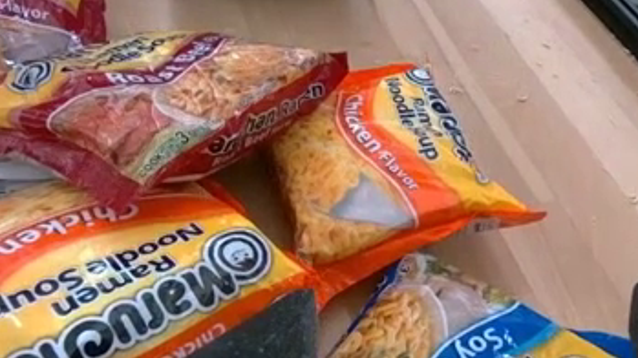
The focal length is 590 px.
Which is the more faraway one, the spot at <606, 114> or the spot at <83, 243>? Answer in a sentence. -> Of the spot at <606, 114> and the spot at <83, 243>, the one with the larger depth is the spot at <606, 114>.
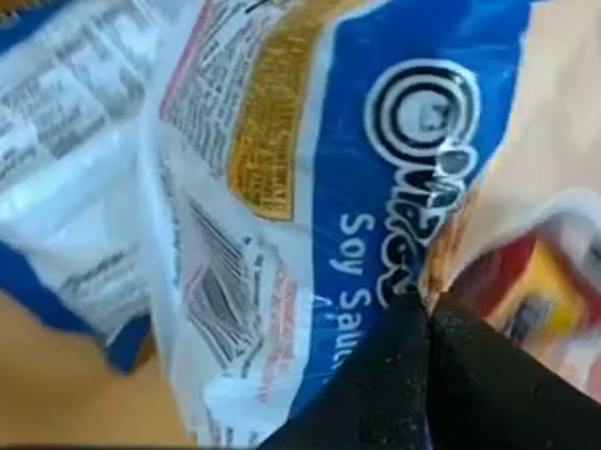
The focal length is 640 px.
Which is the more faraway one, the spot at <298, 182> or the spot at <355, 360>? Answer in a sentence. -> Of the spot at <298, 182> and the spot at <355, 360>, the one with the larger depth is the spot at <298, 182>.
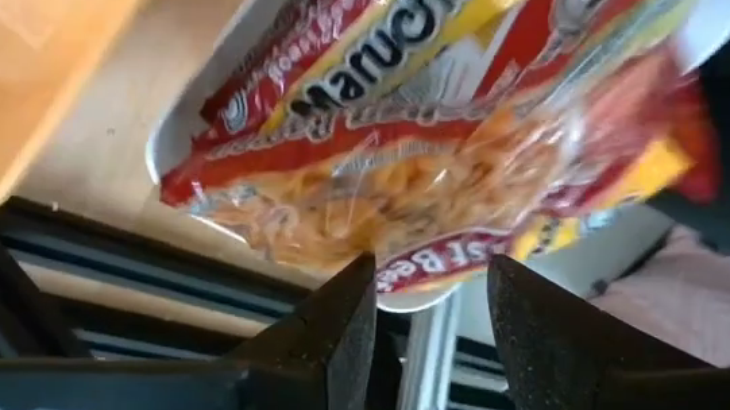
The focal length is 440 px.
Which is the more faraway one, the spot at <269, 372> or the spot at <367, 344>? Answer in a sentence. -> Of the spot at <269, 372> and the spot at <367, 344>, the one with the larger depth is the spot at <367, 344>.
